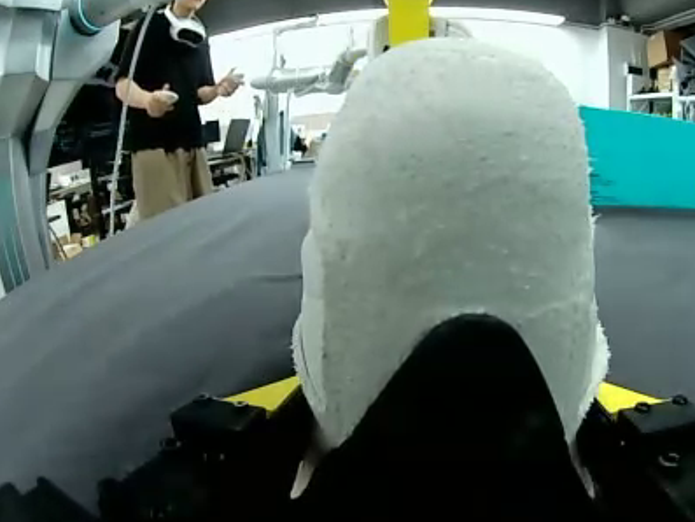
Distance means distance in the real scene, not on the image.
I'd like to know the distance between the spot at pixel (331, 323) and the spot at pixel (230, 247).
31.8cm.
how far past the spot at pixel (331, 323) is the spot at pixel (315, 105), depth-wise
459.3cm.
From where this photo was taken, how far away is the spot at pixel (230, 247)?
36.4cm.
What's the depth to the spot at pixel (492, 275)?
6.0cm.
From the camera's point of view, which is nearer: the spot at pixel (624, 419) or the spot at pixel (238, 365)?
The spot at pixel (624, 419).
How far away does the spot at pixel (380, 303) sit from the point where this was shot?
6.5cm.
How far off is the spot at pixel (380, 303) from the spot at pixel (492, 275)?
2.0cm.
